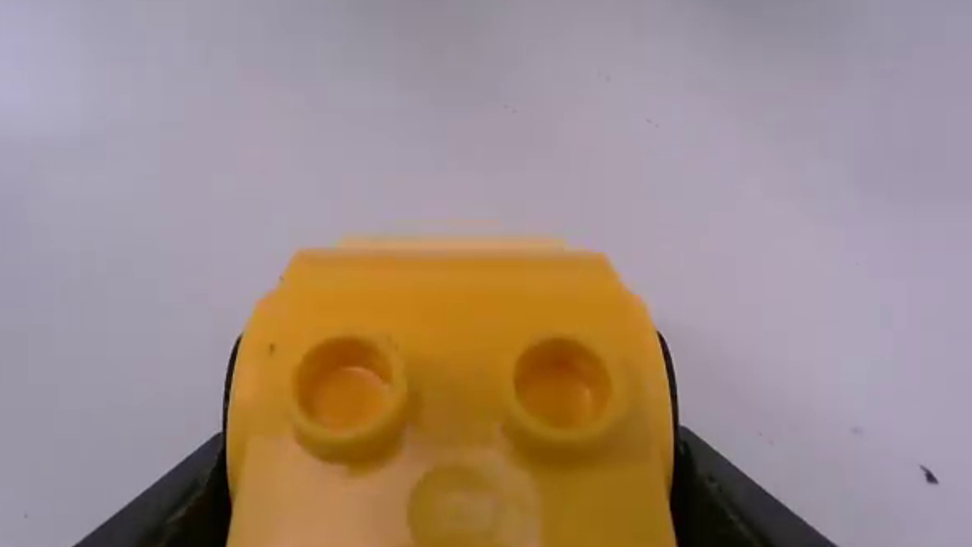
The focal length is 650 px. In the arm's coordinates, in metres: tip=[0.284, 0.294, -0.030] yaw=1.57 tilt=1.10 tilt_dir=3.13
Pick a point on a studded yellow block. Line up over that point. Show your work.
Studded yellow block: at (453, 415)
Where the gripper would land: (454, 469)
Error right in the image ~ 0.000 m
Error up in the image ~ -0.004 m
Image right, in the arm's axes = (cos(yaw), sin(yaw)) = (cos(1.57), sin(1.57)) = (0.001, 1.000)
Image up, in the arm's axes = (-sin(yaw), cos(yaw)) = (-1.000, 0.001)
Move = error right * image right + error up * image up = 0.000 * (0.001, 1.000) + (-0.004) * (-1.000, 0.001) = (0.004, 0.000) m
Goal = tip + move = (0.284, 0.294) + (0.004, 0.000) = (0.288, 0.294) m
Distance to move = sqrt(0.004**2 + 0.000**2) = 0.004 m
Already lined up (within 0.02 m)? 0.004 < 0.02, so yes
